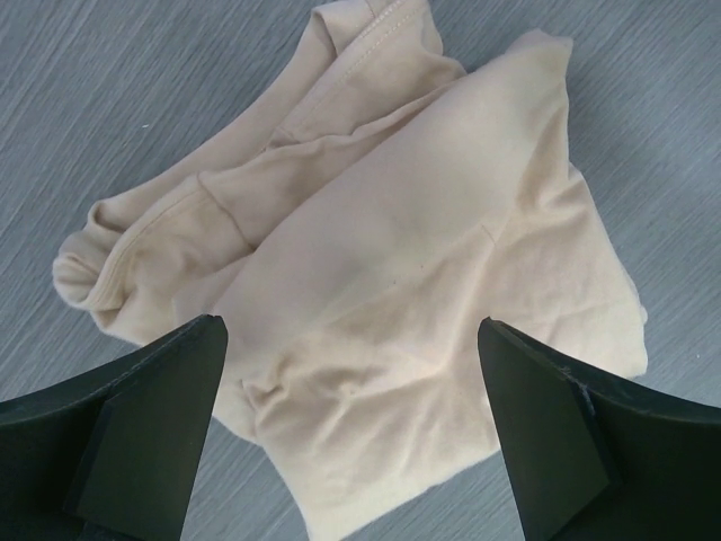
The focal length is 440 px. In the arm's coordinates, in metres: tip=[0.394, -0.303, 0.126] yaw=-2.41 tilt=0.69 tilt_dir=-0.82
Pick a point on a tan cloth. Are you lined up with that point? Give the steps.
Tan cloth: pixel (397, 200)
Going straight down, the gripper lands at: (354, 292)
Offset right in the picture ≈ 0.017 m
Offset up in the picture ≈ 0.041 m
Picture right, in the arm's axes = (cos(yaw), sin(yaw)) = (cos(-2.41), sin(-2.41)) = (-0.744, -0.668)
Picture up, in the arm's axes = (-sin(yaw), cos(yaw)) = (0.668, -0.744)
Move = offset right · picture right + offset up · picture up = 0.017 · (-0.744, -0.668) + 0.041 · (0.668, -0.744) = (0.015, -0.042) m
Goal = tip + move = (0.394, -0.303) + (0.015, -0.042) = (0.409, -0.345) m
Distance to move = √(0.015² + (-0.042)²) = 0.045 m
Lined up (within 0.02 m)? 0.045 ≥ 0.02, so no
